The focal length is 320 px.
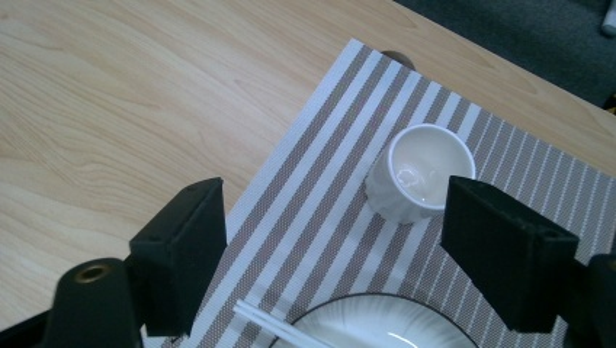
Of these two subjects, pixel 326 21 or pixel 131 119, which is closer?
pixel 131 119

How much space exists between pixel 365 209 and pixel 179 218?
216 millimetres

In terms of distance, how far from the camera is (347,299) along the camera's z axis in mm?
219

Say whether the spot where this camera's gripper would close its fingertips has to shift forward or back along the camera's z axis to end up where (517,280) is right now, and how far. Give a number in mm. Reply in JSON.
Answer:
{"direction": "back", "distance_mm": 42}

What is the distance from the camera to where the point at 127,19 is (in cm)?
31.2

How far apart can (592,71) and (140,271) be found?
5.353ft

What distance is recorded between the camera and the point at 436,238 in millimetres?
272

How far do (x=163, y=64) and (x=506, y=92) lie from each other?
347 millimetres

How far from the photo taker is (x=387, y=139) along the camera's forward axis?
0.296 metres

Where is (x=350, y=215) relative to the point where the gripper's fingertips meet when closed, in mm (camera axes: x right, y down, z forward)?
(29, 27, 159)

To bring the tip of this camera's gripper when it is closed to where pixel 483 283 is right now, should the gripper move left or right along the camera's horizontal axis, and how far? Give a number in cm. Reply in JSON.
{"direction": "right", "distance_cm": 3.7}

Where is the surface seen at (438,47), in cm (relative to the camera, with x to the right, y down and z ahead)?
(14.1, -13.8, 33.7)

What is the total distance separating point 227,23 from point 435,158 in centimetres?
24.3

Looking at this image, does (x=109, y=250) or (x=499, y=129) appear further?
(x=499, y=129)

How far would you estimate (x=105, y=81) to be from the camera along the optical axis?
0.289 meters

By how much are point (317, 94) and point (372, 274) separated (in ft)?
0.563

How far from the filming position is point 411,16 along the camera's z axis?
0.345m

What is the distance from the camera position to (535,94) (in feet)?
1.076

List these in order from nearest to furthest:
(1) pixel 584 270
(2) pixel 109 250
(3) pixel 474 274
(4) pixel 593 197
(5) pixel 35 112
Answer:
1. (1) pixel 584 270
2. (3) pixel 474 274
3. (2) pixel 109 250
4. (5) pixel 35 112
5. (4) pixel 593 197

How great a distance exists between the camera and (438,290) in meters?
0.259

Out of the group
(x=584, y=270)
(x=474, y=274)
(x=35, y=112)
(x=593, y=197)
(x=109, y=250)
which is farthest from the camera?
(x=593, y=197)

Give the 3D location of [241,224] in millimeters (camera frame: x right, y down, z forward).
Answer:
(-53, 41, 260)

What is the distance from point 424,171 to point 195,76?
0.749 ft

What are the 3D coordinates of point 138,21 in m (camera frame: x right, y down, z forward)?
(-0.168, -0.154, 0.313)

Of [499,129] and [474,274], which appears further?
[499,129]

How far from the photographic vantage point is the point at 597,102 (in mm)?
1149

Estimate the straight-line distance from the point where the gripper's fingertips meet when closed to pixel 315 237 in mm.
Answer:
157
